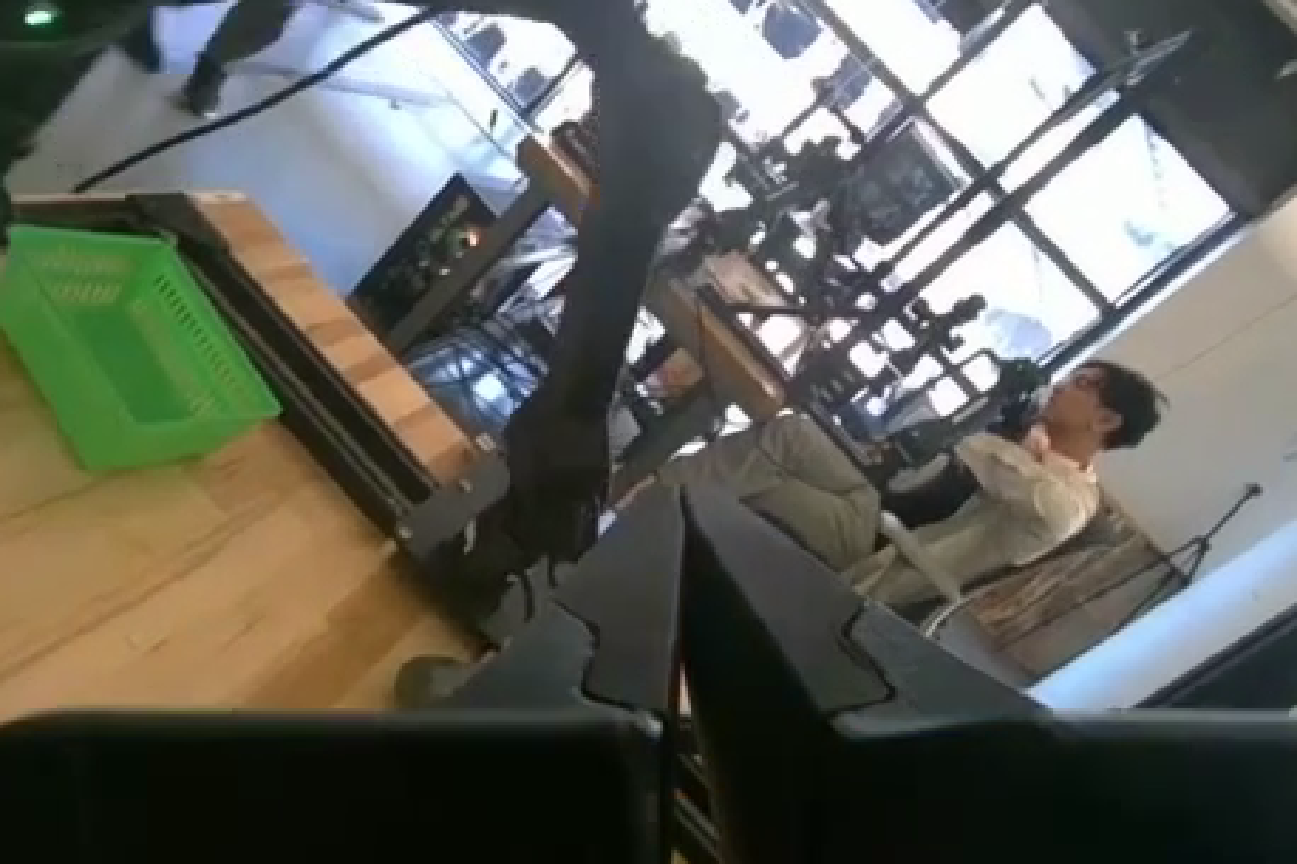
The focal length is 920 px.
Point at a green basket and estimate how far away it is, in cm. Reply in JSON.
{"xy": [143, 375], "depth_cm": 59.3}
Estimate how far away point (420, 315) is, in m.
2.150
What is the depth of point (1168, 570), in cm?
410.9
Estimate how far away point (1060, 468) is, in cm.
205.8
